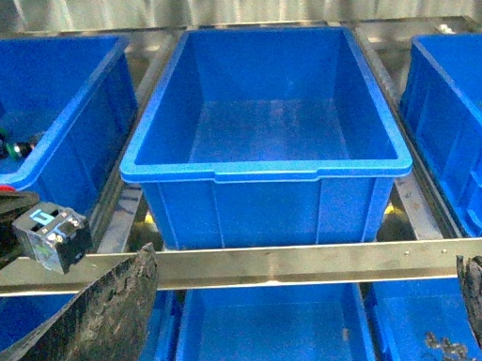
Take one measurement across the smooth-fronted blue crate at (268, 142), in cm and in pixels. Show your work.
Actual span ≈ 34.8 cm
Opposite edges: (130, 141), (398, 132)
Apparent span = sqrt((398 - 130)^2 + (141 - 132)^2) = 268 px
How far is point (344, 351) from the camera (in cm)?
92.3
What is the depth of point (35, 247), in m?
0.246
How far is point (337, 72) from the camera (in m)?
0.822
